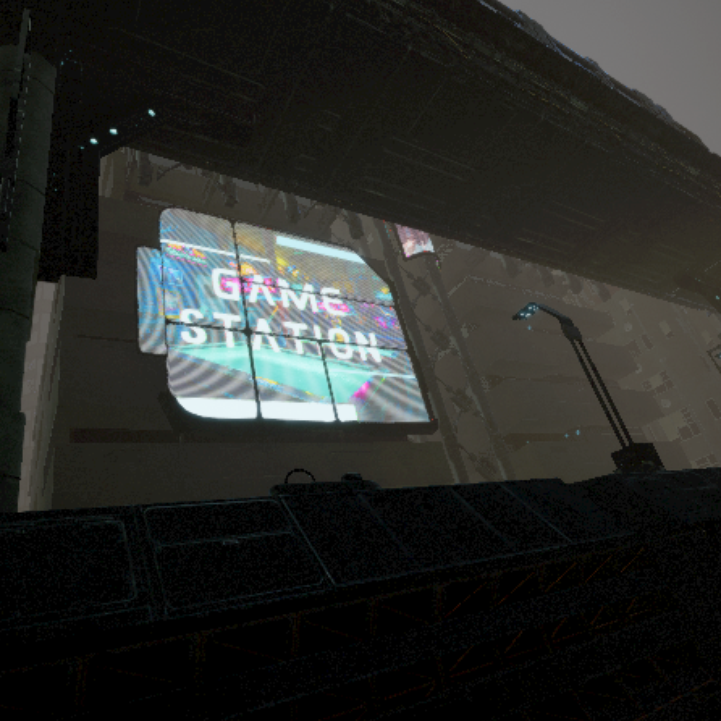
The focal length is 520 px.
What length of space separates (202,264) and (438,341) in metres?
10.5

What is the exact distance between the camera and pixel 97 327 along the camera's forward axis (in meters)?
15.1

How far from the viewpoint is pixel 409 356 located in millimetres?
19704

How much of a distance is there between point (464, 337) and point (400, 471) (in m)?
10.8

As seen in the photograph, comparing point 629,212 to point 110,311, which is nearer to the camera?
point 110,311

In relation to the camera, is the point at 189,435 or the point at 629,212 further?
the point at 629,212

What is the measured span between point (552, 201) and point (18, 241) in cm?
1412

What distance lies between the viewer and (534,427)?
23.1 metres

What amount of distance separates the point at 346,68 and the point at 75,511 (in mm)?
10292

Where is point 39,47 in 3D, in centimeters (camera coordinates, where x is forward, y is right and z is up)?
(902, -558, 543)

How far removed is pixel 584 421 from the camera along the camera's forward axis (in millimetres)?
24127

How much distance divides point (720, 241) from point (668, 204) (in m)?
4.59

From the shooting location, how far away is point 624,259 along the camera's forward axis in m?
19.3

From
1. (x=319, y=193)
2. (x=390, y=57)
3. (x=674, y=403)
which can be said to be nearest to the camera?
(x=390, y=57)

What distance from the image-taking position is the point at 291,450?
15216mm

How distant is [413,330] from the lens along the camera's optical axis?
72.9ft

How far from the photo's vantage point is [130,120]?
8924 millimetres

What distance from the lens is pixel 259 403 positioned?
1515 cm

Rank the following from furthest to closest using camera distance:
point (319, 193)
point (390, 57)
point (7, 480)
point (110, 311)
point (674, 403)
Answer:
1. point (674, 403)
2. point (110, 311)
3. point (319, 193)
4. point (390, 57)
5. point (7, 480)

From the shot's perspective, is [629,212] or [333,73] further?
[629,212]

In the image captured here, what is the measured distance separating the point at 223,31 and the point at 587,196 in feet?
37.2

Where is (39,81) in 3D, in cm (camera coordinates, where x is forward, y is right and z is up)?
(708, -438, 380)

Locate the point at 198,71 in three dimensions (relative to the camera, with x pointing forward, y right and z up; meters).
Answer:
(9.97, -3.12, 5.54)
